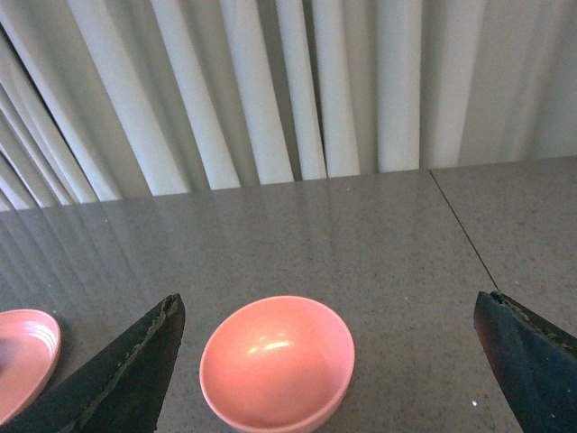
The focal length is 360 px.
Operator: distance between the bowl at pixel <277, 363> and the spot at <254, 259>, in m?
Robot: Roughly 0.178 metres.
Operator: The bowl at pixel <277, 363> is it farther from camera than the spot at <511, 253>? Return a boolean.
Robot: False
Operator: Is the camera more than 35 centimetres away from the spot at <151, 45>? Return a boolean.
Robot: True
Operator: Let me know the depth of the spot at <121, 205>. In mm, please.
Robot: Roughly 722 millimetres.
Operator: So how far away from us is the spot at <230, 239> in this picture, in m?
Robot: Roughly 0.564 metres.
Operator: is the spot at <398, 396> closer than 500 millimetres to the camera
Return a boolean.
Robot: True
